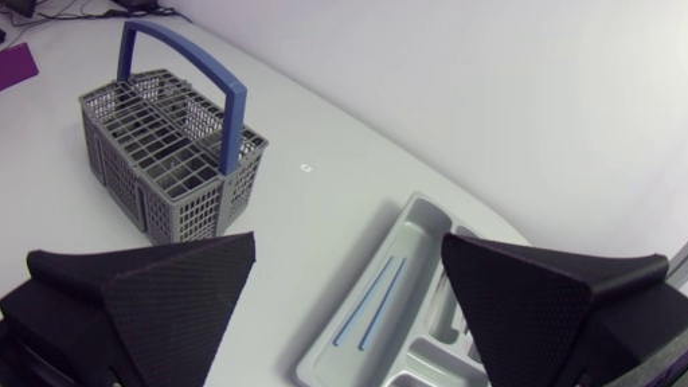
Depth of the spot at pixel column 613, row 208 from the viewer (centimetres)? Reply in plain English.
The range from the camera to the spot at pixel column 613, row 208 is 55.4 cm.
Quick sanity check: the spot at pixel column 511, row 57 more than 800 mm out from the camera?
No.
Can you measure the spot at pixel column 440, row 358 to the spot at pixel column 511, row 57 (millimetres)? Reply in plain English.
distance from the spot at pixel column 440, row 358 to the spot at pixel column 511, row 57 is roughly 570 mm
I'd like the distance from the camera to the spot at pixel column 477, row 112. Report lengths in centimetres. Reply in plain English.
The z-distance from the camera to the spot at pixel column 477, row 112 is 61.3 cm.
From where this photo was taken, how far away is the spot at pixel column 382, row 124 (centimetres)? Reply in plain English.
Along the camera's viewing axis, the spot at pixel column 382, row 124 is 72.8 cm out.
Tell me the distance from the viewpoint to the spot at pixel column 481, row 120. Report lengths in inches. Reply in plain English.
Measured from the camera, the spot at pixel column 481, row 120 is 24.3 in away.
